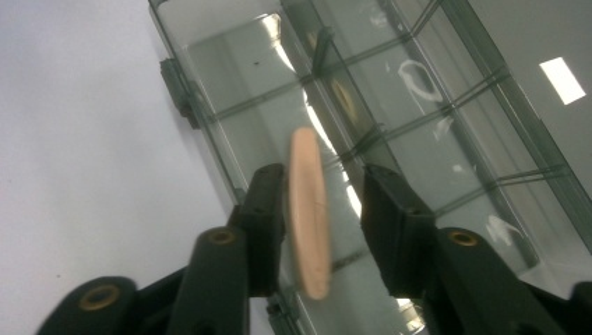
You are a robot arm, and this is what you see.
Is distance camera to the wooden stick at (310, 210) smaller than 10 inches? yes
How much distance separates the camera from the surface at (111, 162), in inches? Roughly 6.2 inches from the viewpoint.
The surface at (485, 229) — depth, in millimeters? The depth is 158 millimeters.
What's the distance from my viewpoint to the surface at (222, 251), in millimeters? Looks like 64 millimeters.
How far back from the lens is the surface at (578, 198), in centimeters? I'd say 12.9 centimeters.
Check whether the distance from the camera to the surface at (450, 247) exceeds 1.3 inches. yes
